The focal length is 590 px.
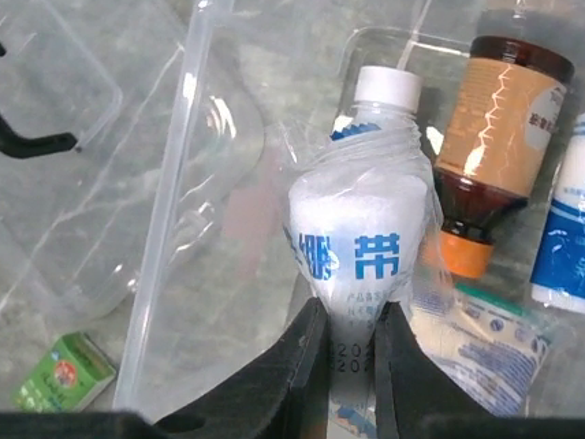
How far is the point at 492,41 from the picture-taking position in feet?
0.767

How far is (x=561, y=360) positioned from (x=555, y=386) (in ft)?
0.043

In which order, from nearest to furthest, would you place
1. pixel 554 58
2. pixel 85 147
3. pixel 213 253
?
1. pixel 554 58
2. pixel 213 253
3. pixel 85 147

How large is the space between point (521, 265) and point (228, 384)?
0.702 ft

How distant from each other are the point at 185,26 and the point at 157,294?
17.9 centimetres

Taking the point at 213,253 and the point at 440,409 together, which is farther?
the point at 213,253

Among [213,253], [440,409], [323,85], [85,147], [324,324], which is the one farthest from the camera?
[85,147]

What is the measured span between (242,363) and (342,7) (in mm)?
195

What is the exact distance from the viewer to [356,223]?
0.129 meters

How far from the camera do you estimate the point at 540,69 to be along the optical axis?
226 millimetres

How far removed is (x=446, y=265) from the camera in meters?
0.249

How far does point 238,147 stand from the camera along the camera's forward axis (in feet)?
1.067

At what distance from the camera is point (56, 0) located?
1.195 feet

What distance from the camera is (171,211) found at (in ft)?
0.666

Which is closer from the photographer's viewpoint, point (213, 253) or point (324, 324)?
point (324, 324)

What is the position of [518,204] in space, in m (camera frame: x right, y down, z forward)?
(0.095, -0.006, 0.238)

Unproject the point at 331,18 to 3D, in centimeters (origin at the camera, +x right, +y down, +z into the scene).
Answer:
(2.0, -10.1, 30.1)

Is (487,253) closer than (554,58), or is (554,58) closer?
(554,58)

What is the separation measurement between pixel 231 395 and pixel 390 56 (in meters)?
0.237

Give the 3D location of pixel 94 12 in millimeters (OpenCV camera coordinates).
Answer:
(-109, -116, 355)

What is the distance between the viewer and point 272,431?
2.69 inches

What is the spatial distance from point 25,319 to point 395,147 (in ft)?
1.035

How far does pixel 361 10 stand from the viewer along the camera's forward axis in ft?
0.945
